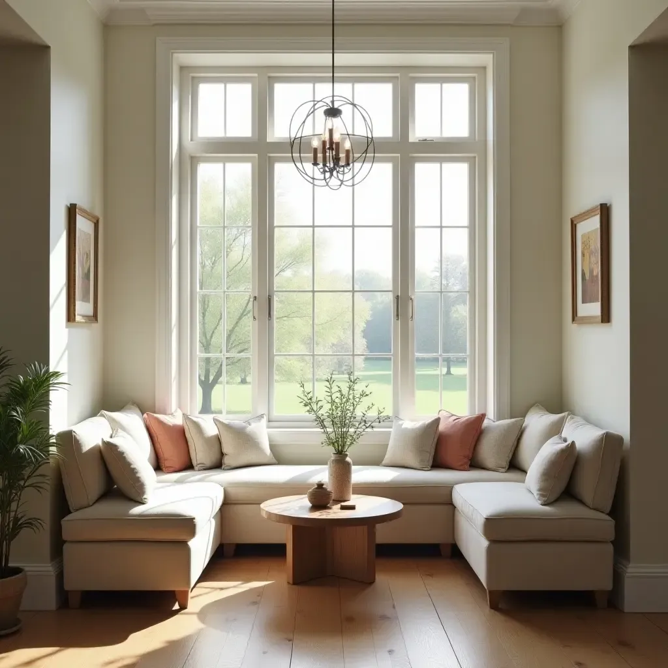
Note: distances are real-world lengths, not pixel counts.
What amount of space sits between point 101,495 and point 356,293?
7.69 feet

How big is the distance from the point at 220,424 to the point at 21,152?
2135 millimetres

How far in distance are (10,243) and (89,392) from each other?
3.79 feet

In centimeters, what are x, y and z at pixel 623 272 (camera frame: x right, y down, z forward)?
(161, -34, 402)

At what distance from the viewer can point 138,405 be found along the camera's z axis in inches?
201

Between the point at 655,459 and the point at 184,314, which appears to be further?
the point at 184,314

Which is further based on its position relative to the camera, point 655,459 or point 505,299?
point 505,299

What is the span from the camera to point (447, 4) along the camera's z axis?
16.4 feet

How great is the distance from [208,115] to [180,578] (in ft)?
11.0

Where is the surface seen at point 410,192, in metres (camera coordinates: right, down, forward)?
(0.57, -1.06, 5.40)

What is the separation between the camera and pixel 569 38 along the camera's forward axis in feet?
16.4

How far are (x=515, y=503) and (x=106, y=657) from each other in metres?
2.18

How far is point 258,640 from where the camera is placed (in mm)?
3359

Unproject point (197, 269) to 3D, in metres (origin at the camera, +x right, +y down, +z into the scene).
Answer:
(-1.02, -0.48, 5.39)

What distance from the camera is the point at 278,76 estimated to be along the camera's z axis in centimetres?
541

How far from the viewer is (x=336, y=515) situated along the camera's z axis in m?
3.92

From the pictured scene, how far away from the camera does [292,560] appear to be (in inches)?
163

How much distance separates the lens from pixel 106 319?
5.11 m

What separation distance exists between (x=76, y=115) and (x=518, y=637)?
3.86 m

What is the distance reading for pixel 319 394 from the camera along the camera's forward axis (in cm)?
540
